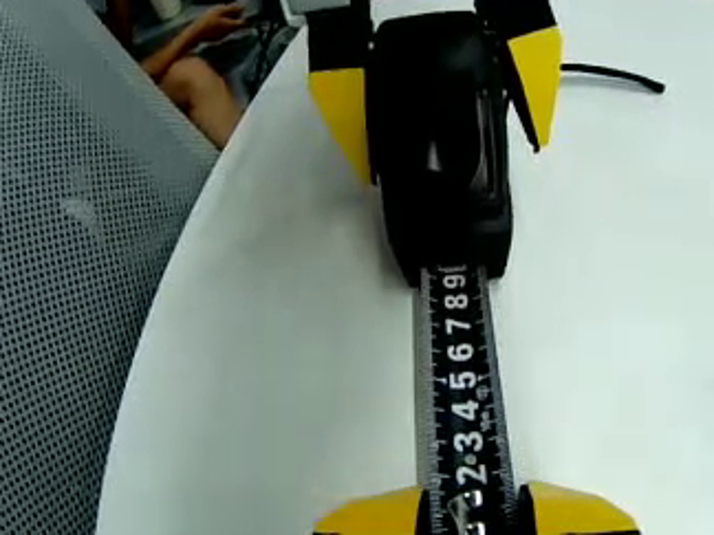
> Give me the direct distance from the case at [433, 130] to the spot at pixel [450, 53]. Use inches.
roughly 1.0 in
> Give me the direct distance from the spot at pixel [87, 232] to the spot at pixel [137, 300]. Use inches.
roughly 1.8 in
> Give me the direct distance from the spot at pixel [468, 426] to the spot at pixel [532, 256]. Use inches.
roughly 3.2 in
